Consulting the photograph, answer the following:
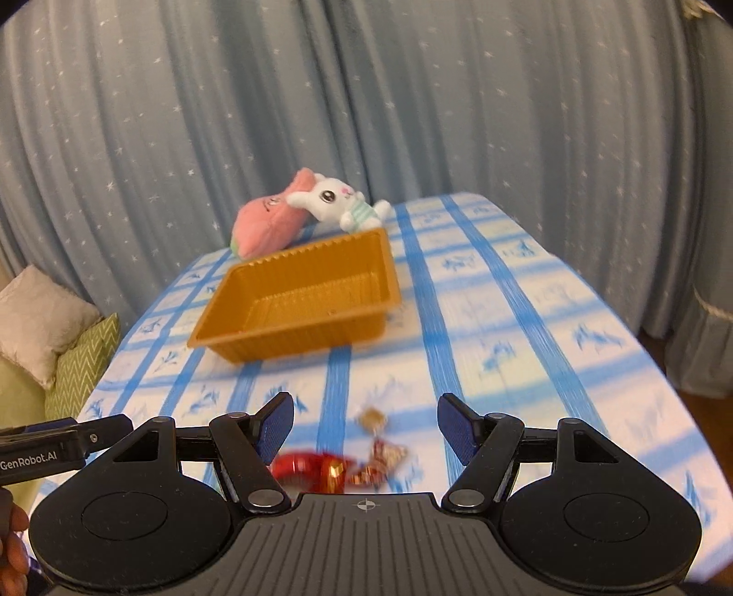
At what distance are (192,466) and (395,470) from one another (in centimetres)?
19.0

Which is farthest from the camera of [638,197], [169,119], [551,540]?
[638,197]

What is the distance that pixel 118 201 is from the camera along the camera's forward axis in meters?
0.811

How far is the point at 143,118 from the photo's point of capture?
692 mm

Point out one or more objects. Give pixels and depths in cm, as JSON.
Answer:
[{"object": "small gold candy", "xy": [372, 418], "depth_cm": 30.1}, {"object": "red-gold wrapper", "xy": [384, 458], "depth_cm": 25.8}, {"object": "orange tray", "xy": [293, 344], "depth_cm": 40.5}, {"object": "red wrapper", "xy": [311, 467], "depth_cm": 24.0}]

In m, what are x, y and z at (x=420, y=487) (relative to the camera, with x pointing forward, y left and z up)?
(0.242, -0.043, -0.133)

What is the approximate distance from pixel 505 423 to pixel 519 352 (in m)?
0.274

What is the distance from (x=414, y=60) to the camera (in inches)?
26.75

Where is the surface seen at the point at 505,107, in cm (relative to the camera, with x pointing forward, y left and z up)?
(70.9, -36.2, 54.0)

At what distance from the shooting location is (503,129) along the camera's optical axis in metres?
0.750

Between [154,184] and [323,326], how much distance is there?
0.822m

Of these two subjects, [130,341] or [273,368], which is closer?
[273,368]

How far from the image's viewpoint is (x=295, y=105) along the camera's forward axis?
683 mm

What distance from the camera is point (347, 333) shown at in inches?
15.57

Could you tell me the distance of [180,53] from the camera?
609 mm

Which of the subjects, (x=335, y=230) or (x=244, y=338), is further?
(x=335, y=230)

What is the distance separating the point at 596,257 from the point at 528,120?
1.836 ft

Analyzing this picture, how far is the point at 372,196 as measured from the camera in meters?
0.862
